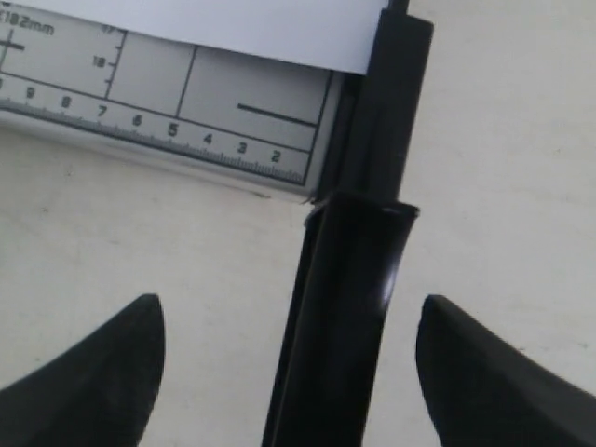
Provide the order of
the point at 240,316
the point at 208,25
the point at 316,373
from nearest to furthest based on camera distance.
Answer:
the point at 316,373 < the point at 208,25 < the point at 240,316

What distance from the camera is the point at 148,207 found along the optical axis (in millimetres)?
167

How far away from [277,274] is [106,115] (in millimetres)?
78

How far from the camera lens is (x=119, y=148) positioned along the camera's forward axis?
0.437 ft

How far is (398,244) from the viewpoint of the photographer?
0.096m

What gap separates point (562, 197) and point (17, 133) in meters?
0.202

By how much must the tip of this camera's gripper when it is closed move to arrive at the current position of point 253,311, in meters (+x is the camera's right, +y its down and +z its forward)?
(-0.014, 0.007, 0.045)

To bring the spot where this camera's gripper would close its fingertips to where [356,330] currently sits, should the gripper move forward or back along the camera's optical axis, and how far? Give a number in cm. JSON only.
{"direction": "back", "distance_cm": 2.8}

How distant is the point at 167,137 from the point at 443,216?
104 mm

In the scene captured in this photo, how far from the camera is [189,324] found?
16.4cm

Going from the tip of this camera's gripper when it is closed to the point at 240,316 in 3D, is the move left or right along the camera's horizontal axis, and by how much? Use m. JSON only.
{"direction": "left", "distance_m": 0.019}

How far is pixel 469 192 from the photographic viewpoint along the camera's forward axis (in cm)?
17.5

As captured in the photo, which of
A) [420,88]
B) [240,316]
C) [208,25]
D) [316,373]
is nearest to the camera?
[316,373]

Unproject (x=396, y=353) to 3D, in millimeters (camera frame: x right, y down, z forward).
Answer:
(37, 57, 168)

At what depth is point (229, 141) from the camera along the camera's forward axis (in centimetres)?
13.3

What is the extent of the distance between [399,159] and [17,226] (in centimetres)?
13.5

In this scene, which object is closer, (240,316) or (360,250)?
(360,250)

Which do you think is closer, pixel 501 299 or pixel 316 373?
pixel 316 373

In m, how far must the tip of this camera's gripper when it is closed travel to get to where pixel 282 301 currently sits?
0.047

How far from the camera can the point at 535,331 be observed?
6.77 inches

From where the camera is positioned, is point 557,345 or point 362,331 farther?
point 557,345

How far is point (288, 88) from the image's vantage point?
0.443 ft

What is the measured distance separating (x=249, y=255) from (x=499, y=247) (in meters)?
0.094

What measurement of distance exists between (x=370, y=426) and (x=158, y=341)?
0.093 meters

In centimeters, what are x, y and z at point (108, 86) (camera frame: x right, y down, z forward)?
(-5.3, -3.2, 13.2)

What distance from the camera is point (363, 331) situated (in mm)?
93

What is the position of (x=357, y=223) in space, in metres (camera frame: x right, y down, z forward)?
(0.013, 0.005, 0.094)
